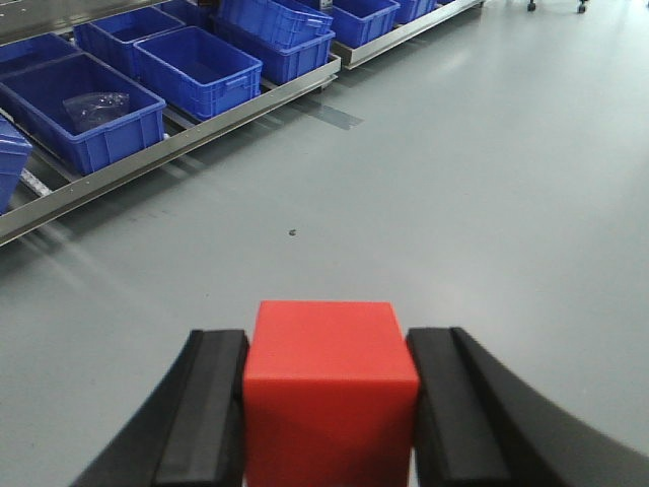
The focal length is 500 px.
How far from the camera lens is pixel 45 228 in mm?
1787

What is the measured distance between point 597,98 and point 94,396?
255.0cm

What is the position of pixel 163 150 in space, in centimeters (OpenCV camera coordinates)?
(-57.9, -27.5, 181.4)

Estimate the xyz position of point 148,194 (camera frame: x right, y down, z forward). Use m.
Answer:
(-0.682, -0.127, 1.952)

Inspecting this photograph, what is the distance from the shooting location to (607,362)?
1335 mm

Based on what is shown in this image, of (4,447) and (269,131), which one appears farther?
(269,131)

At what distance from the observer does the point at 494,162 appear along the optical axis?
82.35 inches

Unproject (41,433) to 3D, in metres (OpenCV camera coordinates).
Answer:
(-0.677, 0.495, 1.206)

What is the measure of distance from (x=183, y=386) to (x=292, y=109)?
8.178 feet

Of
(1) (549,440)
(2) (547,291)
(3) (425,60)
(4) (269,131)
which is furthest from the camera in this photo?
(3) (425,60)

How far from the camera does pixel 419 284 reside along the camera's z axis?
1563 mm

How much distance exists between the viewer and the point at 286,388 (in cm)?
10.0

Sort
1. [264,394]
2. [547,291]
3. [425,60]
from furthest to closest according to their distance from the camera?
[425,60] > [547,291] > [264,394]

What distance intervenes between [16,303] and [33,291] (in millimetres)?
57

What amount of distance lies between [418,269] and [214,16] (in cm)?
147.5

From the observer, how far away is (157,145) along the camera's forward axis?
1.781 metres

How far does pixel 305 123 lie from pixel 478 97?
2.963 feet

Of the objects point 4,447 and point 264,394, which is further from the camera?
point 4,447

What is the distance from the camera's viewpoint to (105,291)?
155.5 cm

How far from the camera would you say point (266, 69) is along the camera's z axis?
2.200 metres

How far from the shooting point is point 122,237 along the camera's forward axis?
5.740ft

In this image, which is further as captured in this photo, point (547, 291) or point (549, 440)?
point (547, 291)

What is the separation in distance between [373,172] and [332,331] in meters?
1.959
